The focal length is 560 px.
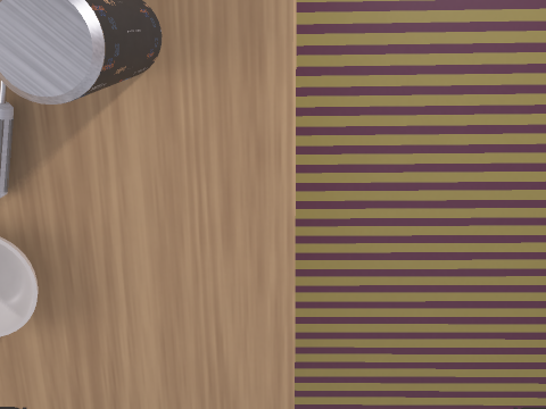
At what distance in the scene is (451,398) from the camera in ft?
4.682

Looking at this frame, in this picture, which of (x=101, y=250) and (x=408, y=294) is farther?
(x=408, y=294)

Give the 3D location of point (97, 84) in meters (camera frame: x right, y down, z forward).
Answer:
(-0.081, -0.055, 0.255)

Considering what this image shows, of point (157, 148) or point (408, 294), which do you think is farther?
point (408, 294)

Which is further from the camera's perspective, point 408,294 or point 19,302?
point 408,294

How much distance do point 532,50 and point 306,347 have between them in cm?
83.9

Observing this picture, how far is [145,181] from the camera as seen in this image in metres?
0.396

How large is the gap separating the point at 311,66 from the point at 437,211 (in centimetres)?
43.4

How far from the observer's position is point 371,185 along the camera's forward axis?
1.253 m

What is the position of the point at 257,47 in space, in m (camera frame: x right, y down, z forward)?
(-0.010, -0.103, 0.367)

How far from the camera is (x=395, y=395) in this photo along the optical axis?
1.427m

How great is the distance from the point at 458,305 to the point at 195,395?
102.9 centimetres

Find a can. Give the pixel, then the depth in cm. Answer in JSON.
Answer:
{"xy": [69, 46], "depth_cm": 23.8}

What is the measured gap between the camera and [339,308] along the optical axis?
1.350 metres

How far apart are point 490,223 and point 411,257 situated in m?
0.193

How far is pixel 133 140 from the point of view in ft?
1.270

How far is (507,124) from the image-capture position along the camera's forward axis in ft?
3.959

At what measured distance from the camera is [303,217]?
127.8 cm
